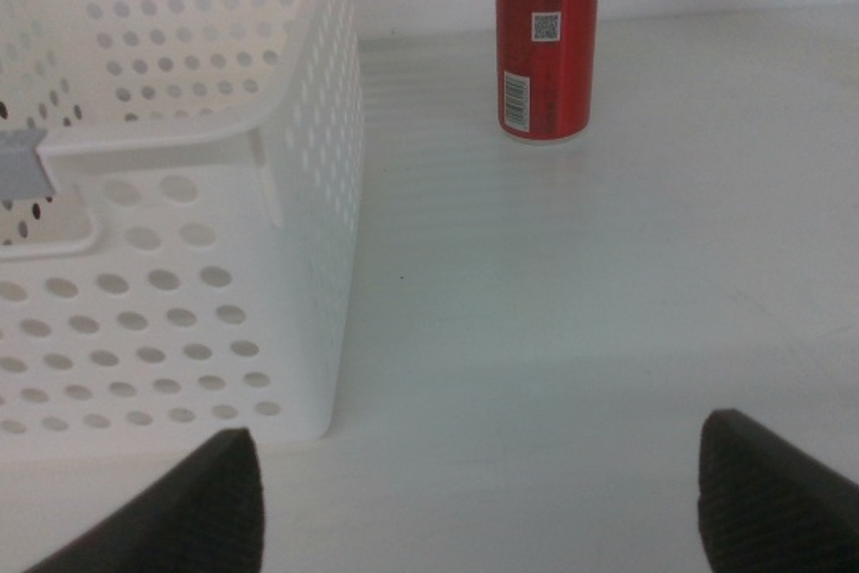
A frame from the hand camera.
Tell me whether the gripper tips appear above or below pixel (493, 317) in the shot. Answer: below
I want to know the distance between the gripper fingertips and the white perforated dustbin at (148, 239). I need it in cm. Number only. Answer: 13.2
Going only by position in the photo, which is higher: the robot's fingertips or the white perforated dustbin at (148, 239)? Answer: the white perforated dustbin at (148, 239)
